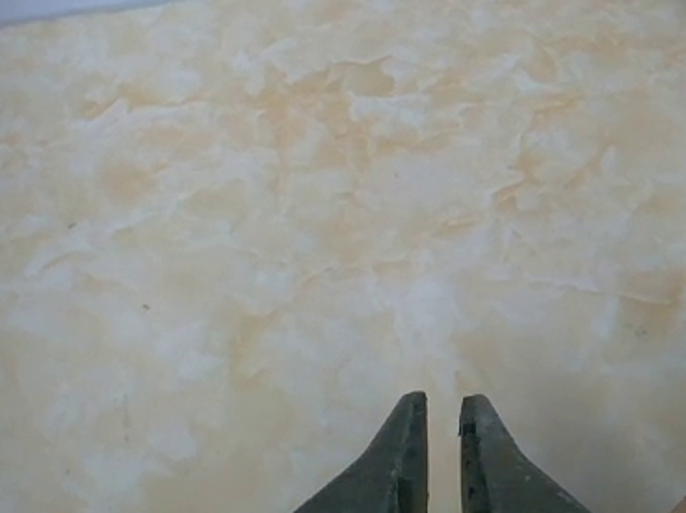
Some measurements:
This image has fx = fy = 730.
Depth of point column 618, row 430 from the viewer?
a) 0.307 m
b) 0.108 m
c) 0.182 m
a

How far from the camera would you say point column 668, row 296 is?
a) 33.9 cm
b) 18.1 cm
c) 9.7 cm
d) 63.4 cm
a

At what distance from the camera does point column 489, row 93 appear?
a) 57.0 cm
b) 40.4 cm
b

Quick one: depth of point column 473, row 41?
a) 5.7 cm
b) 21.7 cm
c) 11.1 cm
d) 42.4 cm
d

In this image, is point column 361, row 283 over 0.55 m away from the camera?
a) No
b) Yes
a

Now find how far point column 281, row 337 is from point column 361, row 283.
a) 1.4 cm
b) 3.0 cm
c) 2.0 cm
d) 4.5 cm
d

